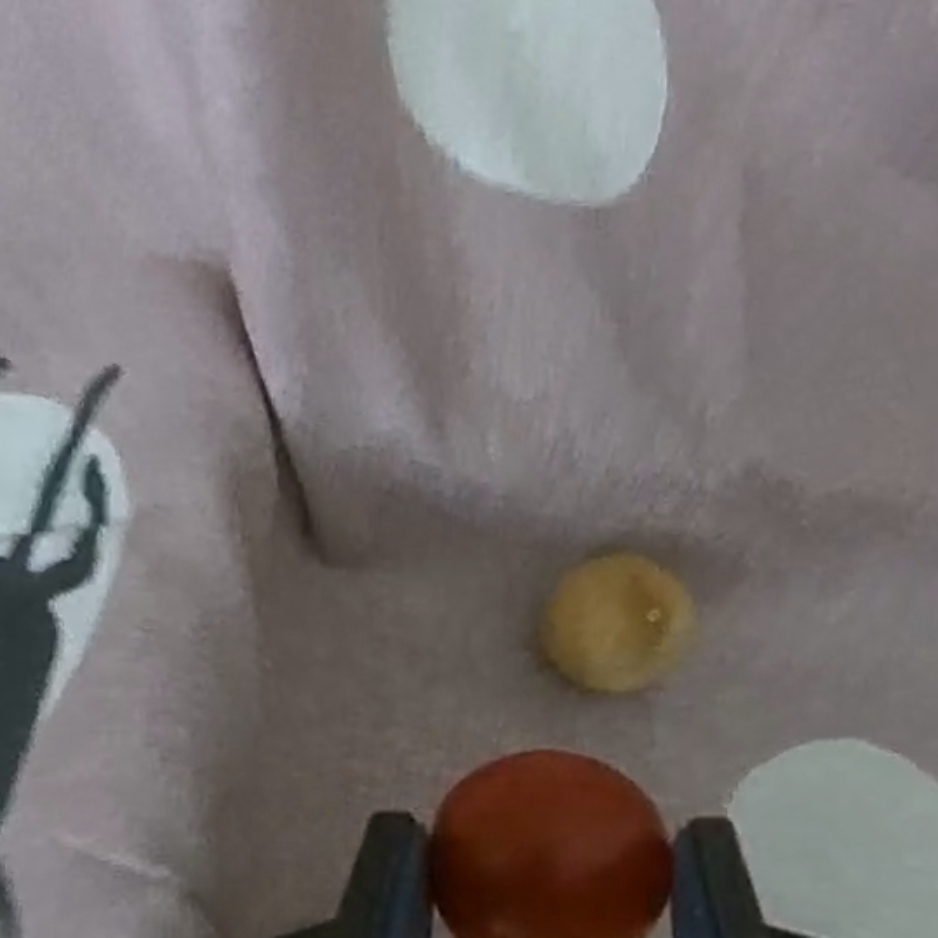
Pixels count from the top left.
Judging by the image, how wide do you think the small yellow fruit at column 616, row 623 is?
Edge to edge, the small yellow fruit at column 616, row 623 spans 2.6cm.
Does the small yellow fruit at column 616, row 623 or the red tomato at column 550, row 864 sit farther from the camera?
Between the small yellow fruit at column 616, row 623 and the red tomato at column 550, row 864, the one lying at greater depth is the small yellow fruit.
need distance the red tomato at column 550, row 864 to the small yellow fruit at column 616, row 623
The distance separating the red tomato at column 550, row 864 and the small yellow fruit at column 616, row 623 is roughly 7.9cm.
